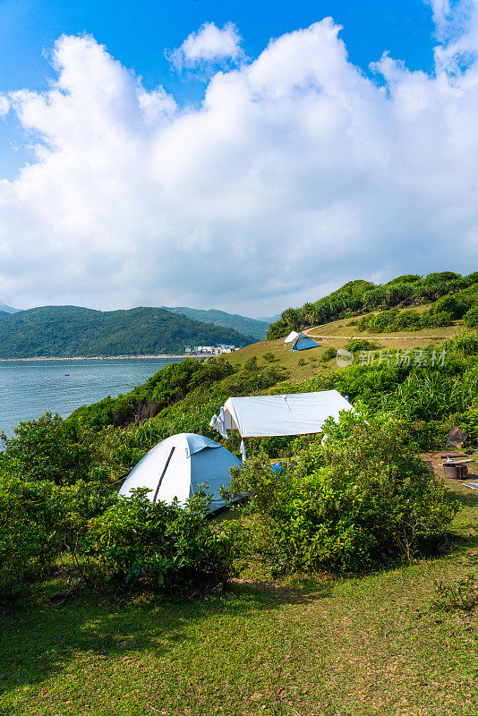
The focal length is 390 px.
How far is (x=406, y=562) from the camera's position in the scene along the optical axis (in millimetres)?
5965

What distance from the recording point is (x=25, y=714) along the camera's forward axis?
10.5 ft

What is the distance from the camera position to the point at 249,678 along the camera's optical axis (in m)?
3.60

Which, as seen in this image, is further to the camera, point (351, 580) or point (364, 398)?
point (364, 398)

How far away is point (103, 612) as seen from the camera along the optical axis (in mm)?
4910

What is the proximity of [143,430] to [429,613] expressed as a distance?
12.9m

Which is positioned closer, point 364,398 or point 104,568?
point 104,568

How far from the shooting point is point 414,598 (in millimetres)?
4863

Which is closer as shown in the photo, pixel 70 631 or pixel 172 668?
pixel 172 668

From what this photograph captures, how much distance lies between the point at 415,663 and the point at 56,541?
15.1 ft

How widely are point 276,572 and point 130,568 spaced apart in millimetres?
2313

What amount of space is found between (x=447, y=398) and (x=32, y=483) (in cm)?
1585

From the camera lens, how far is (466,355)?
71.2 feet

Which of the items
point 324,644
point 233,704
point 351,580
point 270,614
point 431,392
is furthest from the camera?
point 431,392

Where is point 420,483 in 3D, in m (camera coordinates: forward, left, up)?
(6.53, -3.04, -2.11)

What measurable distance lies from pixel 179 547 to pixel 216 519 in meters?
4.35

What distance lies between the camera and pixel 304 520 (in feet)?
19.7

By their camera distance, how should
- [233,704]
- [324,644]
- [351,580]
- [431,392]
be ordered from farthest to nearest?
[431,392] > [351,580] > [324,644] > [233,704]

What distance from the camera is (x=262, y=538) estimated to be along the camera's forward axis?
21.0 ft

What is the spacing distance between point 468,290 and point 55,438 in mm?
41267

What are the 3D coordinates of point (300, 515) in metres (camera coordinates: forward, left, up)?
(6.01, -0.95, -2.44)

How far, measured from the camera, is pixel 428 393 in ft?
53.8

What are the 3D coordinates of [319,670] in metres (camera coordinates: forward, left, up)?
(3.68, -0.76, -2.96)
